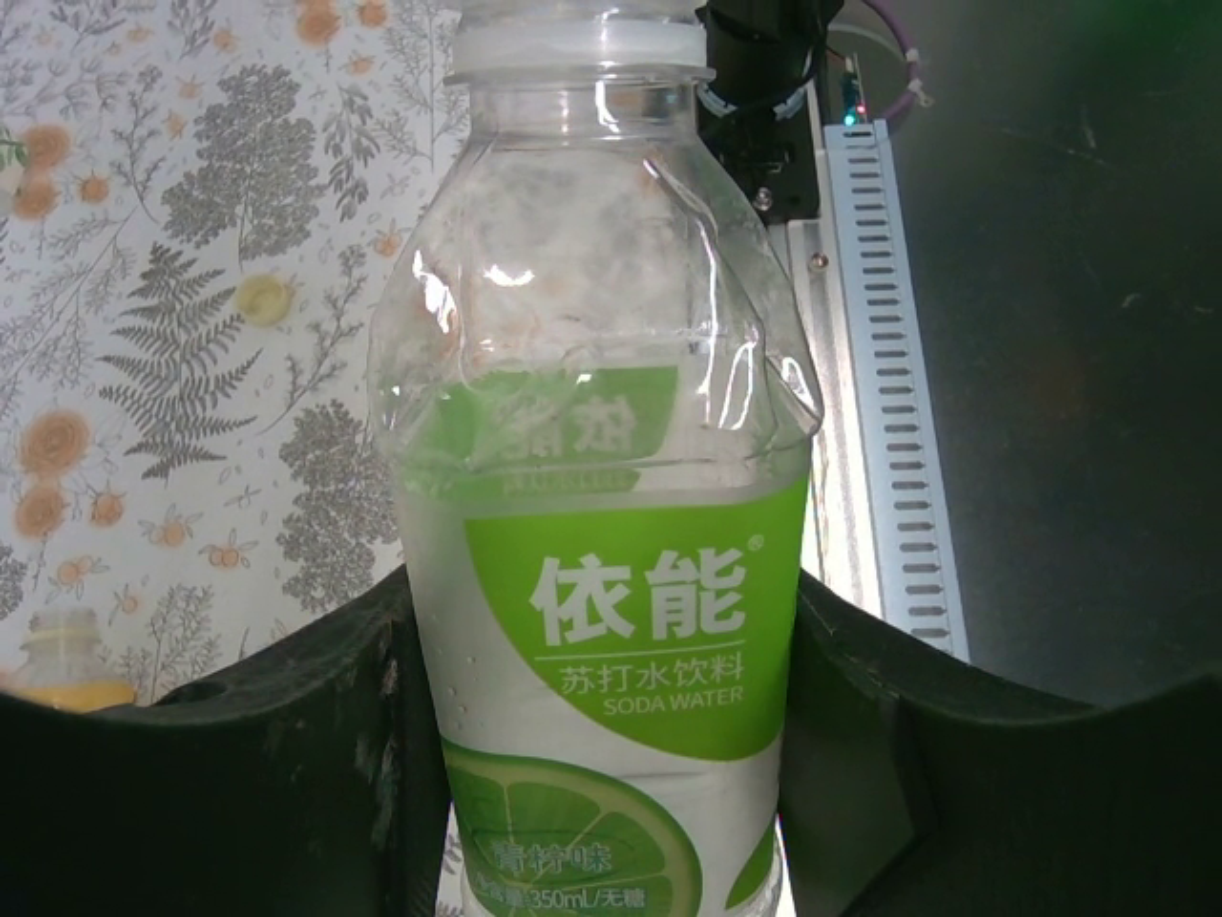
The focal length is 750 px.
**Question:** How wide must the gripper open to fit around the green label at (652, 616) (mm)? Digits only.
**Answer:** 36

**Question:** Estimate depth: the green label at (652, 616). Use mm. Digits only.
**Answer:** 90

